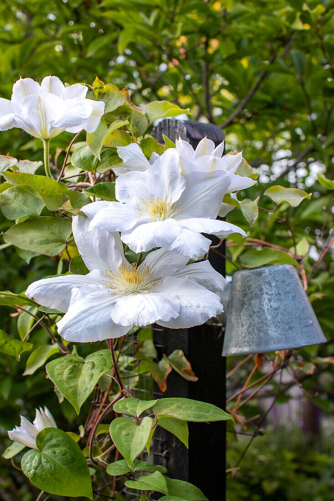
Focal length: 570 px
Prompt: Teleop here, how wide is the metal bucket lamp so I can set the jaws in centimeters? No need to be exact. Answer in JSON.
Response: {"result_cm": 9}

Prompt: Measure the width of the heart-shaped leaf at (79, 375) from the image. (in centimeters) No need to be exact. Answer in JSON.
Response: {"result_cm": 5}

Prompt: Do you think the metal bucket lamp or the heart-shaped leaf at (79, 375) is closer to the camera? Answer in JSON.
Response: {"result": "heart-shaped leaf"}

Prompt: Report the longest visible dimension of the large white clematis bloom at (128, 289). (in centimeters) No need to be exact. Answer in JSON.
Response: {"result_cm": 15}

